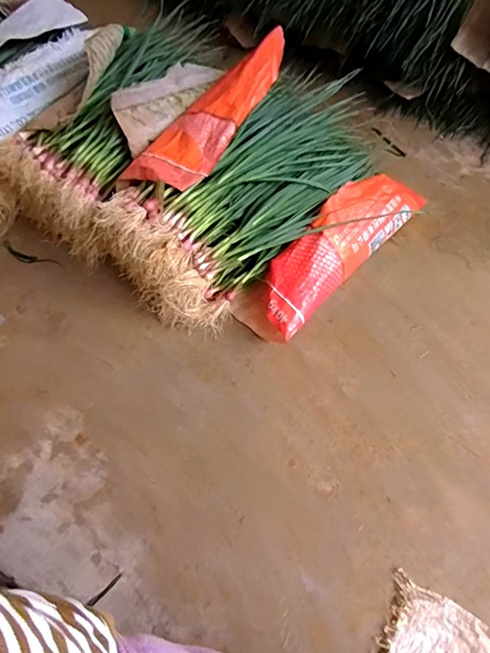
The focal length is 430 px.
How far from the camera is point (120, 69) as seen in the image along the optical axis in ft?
3.140

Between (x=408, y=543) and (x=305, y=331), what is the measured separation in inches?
16.16

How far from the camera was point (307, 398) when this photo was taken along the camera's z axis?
31.71 inches

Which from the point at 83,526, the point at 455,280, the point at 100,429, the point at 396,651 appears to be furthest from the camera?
the point at 455,280

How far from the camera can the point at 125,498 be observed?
724 mm

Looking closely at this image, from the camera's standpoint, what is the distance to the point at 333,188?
2.997ft

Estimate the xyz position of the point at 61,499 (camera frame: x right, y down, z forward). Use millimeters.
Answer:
(-312, 295, 725)

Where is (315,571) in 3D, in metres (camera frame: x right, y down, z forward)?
(0.112, 0.389, 0.679)

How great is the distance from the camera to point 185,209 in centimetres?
79.5

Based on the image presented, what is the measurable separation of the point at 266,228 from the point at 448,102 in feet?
2.224

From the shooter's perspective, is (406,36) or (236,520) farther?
(406,36)

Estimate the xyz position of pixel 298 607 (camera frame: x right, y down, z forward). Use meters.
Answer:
(0.082, 0.434, 0.659)

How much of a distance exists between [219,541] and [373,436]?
32.4cm

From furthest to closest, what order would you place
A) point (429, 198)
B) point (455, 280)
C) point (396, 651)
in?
point (429, 198) → point (455, 280) → point (396, 651)

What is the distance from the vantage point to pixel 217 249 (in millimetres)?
801

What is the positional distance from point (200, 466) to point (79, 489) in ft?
0.685

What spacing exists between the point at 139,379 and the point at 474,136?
1059 mm

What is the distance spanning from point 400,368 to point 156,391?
0.477 meters

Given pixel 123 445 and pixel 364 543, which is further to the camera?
pixel 123 445

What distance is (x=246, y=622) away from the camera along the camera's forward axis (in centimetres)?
64.9

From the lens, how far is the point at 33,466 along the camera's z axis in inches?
29.57

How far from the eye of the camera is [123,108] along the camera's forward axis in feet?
2.784

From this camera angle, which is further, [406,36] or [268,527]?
[406,36]
